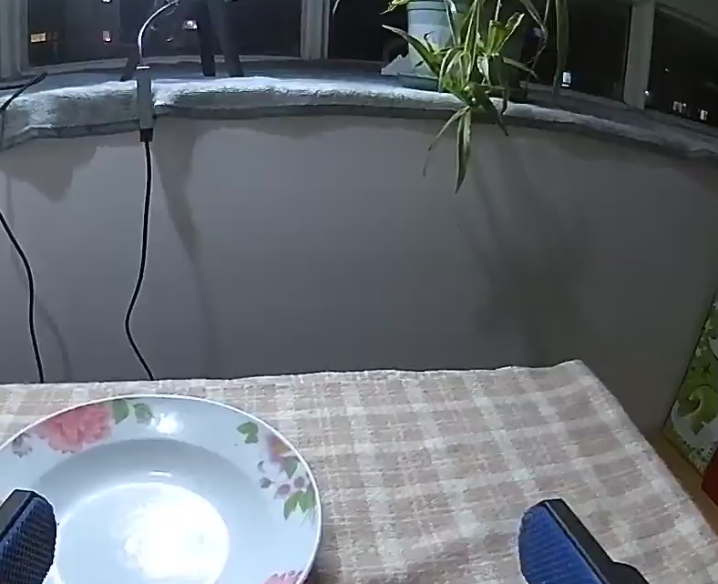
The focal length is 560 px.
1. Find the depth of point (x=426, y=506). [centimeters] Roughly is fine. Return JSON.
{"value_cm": 30}
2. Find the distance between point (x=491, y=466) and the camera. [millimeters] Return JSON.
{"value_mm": 335}
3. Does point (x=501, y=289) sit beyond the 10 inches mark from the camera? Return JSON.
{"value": true}
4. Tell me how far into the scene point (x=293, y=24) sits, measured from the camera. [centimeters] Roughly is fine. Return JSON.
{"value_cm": 118}
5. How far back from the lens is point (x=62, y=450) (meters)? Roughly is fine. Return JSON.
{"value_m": 0.27}
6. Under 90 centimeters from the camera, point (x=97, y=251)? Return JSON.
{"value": true}
